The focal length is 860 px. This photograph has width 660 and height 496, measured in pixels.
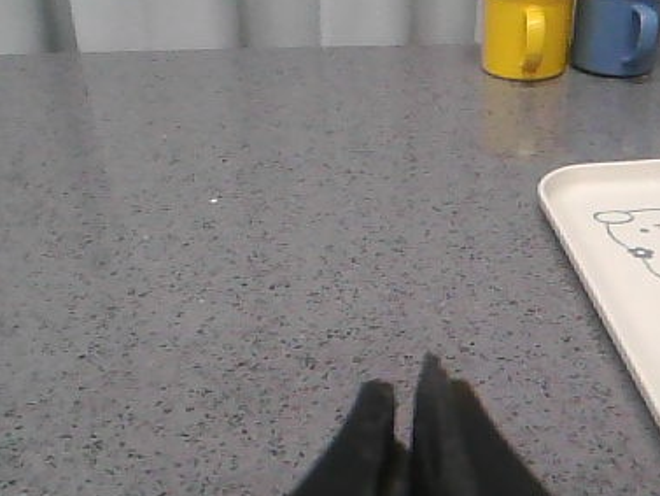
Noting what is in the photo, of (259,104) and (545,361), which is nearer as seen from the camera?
(545,361)

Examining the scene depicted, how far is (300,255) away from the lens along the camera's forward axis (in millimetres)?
443

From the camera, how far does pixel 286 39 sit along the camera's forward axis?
75.7 centimetres

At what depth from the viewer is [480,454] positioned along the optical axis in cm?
9.5

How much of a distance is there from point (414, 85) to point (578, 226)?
253mm

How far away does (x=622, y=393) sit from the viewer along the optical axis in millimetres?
336

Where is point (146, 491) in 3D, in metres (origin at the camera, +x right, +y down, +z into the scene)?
(-0.063, 0.084, 0.308)

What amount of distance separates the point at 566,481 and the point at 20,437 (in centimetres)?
20.2

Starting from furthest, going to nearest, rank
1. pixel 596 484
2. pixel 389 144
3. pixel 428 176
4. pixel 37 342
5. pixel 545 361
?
pixel 389 144
pixel 428 176
pixel 37 342
pixel 545 361
pixel 596 484

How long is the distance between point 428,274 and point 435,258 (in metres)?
0.02

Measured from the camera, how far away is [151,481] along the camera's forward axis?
1.023 feet

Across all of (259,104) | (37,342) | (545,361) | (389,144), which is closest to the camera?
(545,361)

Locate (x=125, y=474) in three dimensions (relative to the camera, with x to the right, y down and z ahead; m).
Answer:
(-0.072, 0.080, 0.316)

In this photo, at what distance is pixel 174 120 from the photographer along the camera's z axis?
0.61m

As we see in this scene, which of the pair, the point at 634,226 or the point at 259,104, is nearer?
the point at 634,226

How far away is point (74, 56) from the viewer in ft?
2.44

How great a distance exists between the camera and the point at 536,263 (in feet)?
1.40

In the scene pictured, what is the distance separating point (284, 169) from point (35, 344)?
0.20 meters

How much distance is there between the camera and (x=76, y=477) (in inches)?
12.45

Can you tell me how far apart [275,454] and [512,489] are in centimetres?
24.0

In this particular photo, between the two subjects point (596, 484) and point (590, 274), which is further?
point (590, 274)

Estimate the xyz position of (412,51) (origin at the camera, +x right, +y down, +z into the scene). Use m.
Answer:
(0.071, -0.170, 0.741)

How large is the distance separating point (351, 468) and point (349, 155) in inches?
18.28
